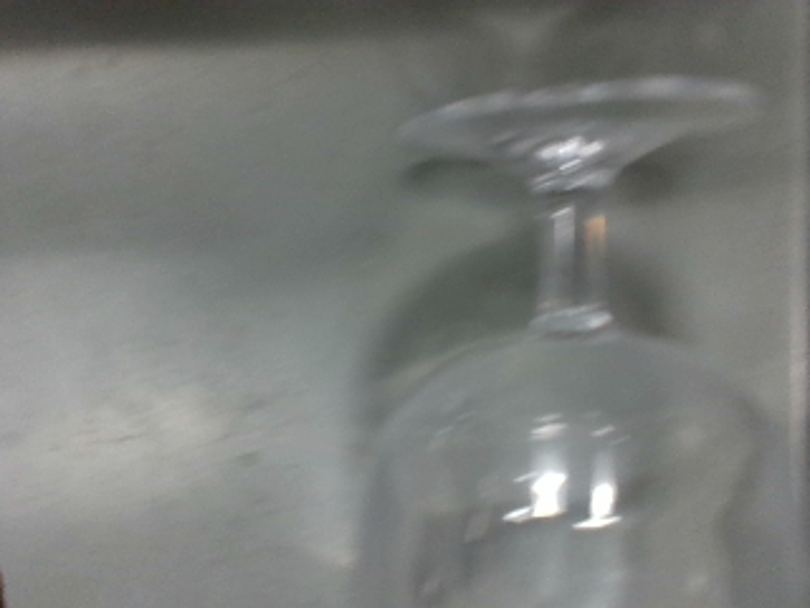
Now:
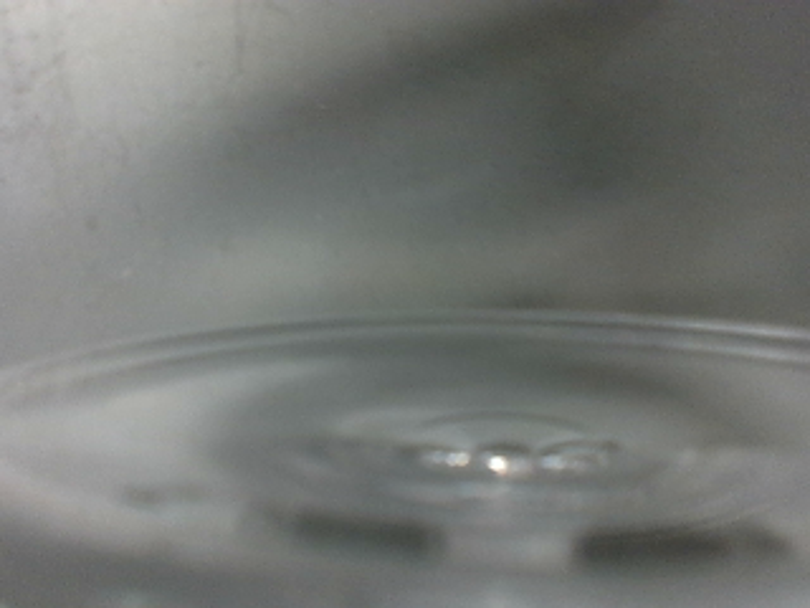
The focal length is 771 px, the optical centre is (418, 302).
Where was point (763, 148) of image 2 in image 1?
[702, 201]
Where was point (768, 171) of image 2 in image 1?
[704, 214]
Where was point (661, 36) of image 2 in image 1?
[650, 141]
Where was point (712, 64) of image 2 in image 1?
[676, 156]
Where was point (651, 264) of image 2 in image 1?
[642, 264]
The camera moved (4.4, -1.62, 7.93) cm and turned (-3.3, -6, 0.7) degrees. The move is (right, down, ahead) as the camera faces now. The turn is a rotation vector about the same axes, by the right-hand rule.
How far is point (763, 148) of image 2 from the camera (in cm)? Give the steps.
In image 1: (702, 201)
Lens distortion: small
Corrected for the turn = (702, 201) rotated by (3.3, 6, -0.7) degrees = (799, 145)
Shift in x = 799 - 763 = 36 px
Pixels from centre = 799 - 418 = 381 px
Depth = (focal length · move right - pixels from centre · move ahead) / shift = (771 · 4.4 - 381 · 7.93) / 36 = (3392.4 - 3021.33) / 36 = 371.07 / 36 = 10.3 cm
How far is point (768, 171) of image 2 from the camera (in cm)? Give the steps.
In image 1: (704, 214)
Lens distortion: small
Corrected for the turn = (704, 214) rotated by (3.3, 6, -0.7) degrees = (801, 159)
Shift in x = 801 - 768 = 33 px
Pixels from centre = 801 - 418 = 383 px
Depth = (focal length · move right - pixels from centre · move ahead) / shift = (771 · 4.4 - 383 · 7.93) / 33 = (3392.4 - 3037.19) / 33 = 355.21 / 33 = 10.8 cm
